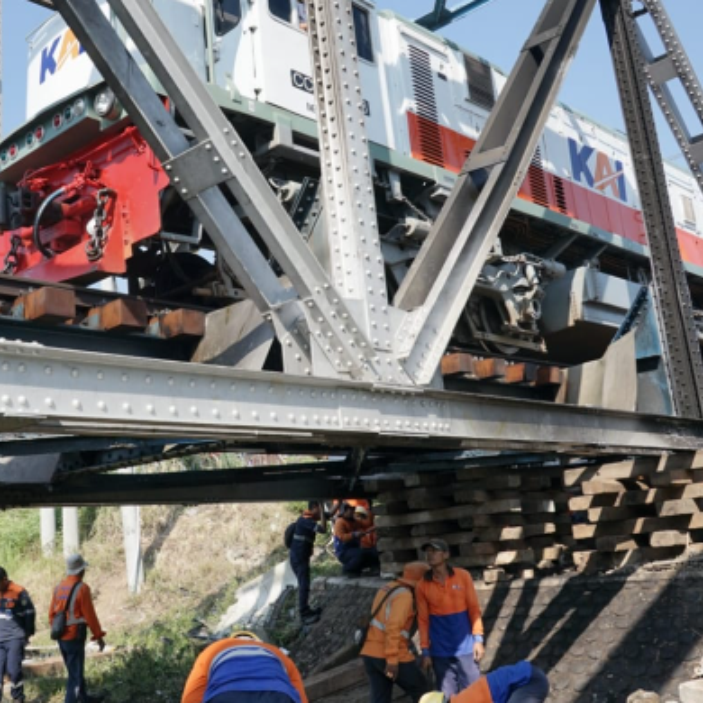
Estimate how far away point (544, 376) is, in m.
7.729
